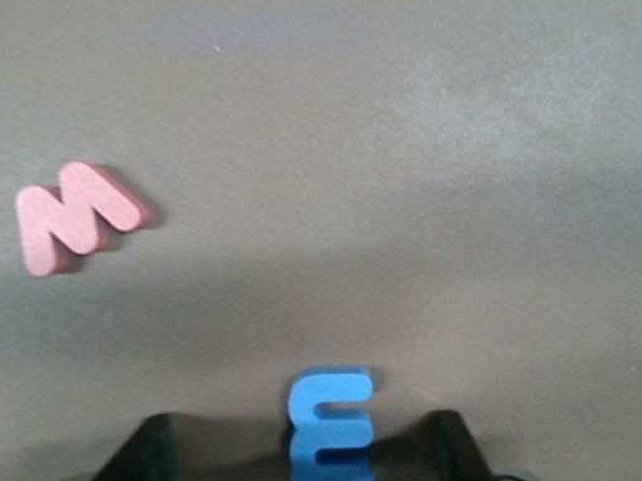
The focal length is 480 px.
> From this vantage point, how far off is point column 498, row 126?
Approximately 139 mm.
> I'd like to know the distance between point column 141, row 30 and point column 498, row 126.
Approximately 107 mm.
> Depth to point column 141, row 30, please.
Approximately 141 mm.
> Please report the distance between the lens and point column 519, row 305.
Approximately 141 mm.
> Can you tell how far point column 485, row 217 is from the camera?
Approximately 140 mm.
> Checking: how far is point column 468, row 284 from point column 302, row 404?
Approximately 60 mm.
